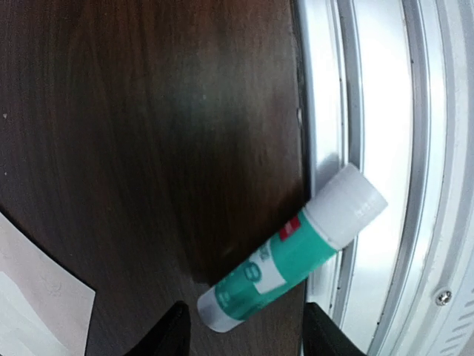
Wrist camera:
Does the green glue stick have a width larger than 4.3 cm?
Nope
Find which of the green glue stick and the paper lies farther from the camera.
paper
